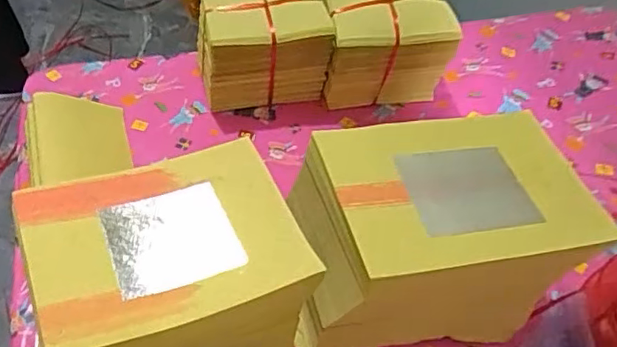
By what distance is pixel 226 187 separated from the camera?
0.540 m

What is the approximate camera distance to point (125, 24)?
2.057 m

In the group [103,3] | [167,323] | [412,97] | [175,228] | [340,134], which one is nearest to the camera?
[167,323]

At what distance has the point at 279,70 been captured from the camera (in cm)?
80.0

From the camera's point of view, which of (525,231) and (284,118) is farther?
(284,118)

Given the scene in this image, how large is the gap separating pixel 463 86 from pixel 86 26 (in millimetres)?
1576

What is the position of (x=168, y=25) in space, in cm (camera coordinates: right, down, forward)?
(-50.5, -53.4, 207.4)

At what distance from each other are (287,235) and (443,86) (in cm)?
50.8

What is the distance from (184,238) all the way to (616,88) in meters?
0.725

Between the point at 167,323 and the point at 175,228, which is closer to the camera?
the point at 167,323

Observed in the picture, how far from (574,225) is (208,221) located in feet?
1.005

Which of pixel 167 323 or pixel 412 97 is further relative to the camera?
pixel 412 97

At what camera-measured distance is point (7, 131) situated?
1.726 metres

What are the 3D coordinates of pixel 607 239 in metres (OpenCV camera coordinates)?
(0.242, 0.055, 0.539)

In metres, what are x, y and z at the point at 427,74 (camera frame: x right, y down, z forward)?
(0.155, -0.134, 0.841)

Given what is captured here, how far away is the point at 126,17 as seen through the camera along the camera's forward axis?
2.075 m

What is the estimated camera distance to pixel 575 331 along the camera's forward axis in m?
0.648

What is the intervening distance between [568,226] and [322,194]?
20.2cm

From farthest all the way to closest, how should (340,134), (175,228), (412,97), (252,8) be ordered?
(412,97)
(252,8)
(340,134)
(175,228)

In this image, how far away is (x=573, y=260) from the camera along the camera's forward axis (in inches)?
21.62

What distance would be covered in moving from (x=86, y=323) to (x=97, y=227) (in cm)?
9.1

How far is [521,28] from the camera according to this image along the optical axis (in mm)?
1025

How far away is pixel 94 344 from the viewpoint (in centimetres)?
41.2
